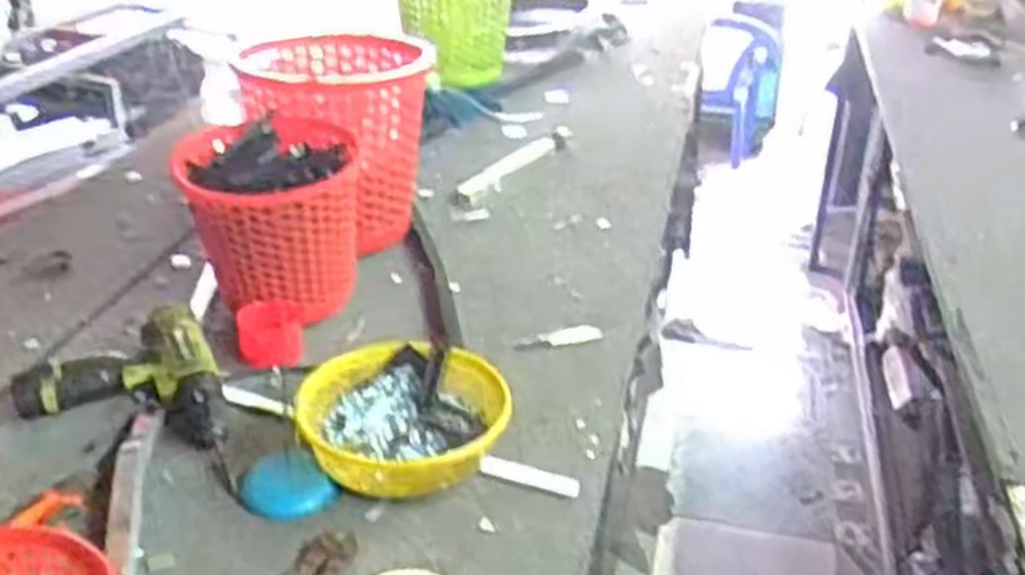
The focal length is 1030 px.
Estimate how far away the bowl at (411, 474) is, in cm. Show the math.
Endpoints: (293, 414), (513, 414)
Physical size ≈ 20.8 cm
Apparent size = 513 − 293 = 220 px
Depth = focal length × physical size / apparent size = 1030 × 20.8 / 220 = 97.4 cm
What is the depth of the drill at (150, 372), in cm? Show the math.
Endpoints: (10, 394), (223, 431)
Physical size ≈ 20.6 cm
Apparent size = √((223 − 10)² + (431 − 394)²) = 216 px
Depth = focal length × physical size / apparent size = 1030 × 20.6 / 216 = 98.2 cm
